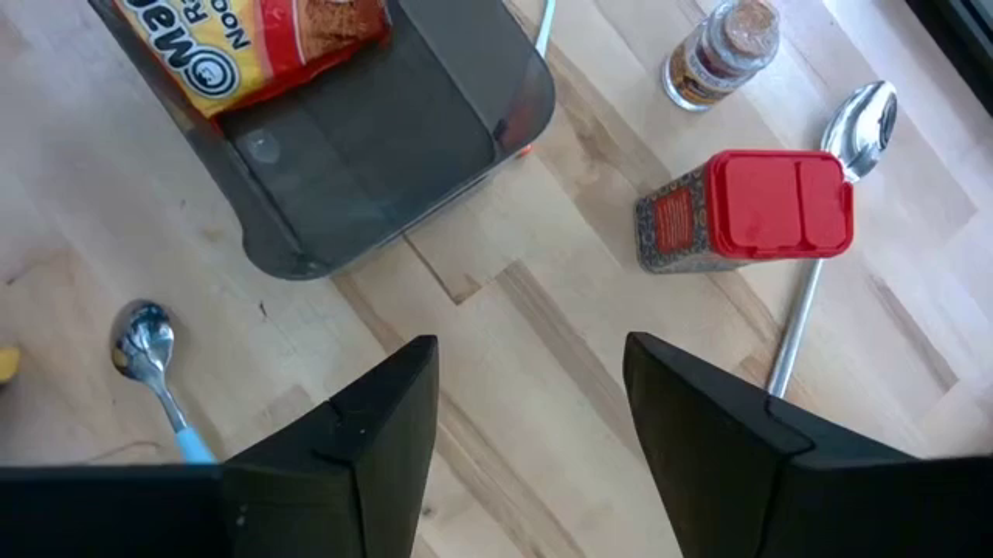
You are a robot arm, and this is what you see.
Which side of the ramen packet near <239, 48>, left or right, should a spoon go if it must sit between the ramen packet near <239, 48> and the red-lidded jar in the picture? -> right
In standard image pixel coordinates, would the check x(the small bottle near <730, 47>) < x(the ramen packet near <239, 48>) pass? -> no
